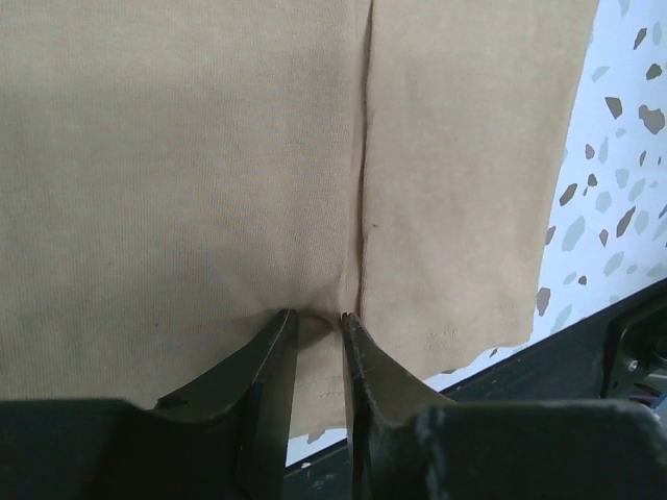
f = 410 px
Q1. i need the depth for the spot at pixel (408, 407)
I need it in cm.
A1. 6.8 cm

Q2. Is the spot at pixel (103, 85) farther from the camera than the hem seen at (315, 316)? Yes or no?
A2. no

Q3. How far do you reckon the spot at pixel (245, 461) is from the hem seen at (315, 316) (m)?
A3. 0.080 m

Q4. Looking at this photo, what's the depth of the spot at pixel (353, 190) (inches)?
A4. 5.7 in

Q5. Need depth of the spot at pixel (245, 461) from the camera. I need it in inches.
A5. 2.9 in

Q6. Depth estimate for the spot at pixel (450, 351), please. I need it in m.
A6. 0.198 m

